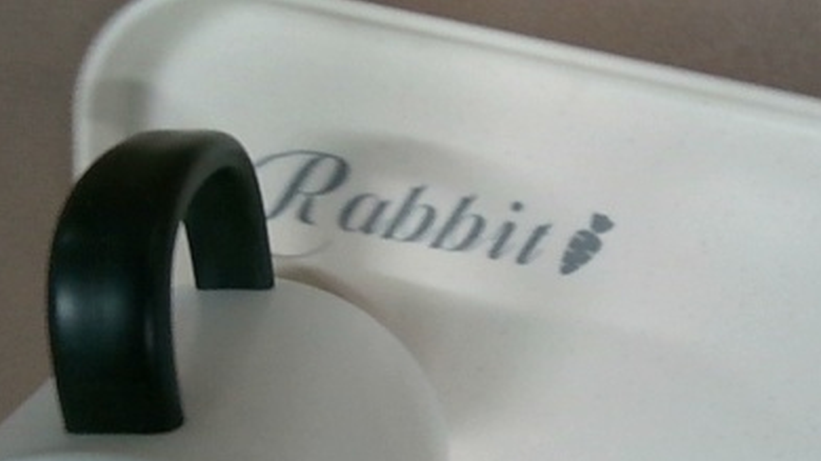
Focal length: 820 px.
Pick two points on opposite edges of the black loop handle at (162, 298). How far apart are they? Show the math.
Actual size ≈ 4.4 cm
Edge pixels: (162, 131), (162, 432)
Size in pixels = 432 - 131 = 301 px
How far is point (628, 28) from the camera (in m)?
0.170
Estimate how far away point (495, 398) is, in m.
0.203
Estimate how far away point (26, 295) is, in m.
0.202
